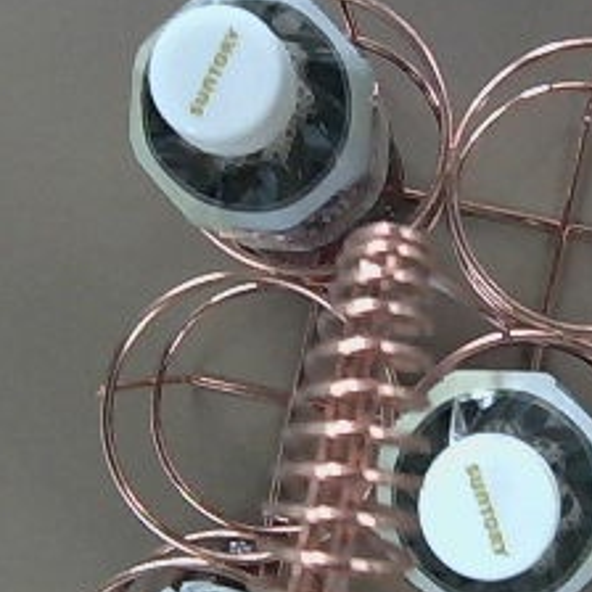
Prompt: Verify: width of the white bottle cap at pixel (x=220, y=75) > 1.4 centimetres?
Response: Yes

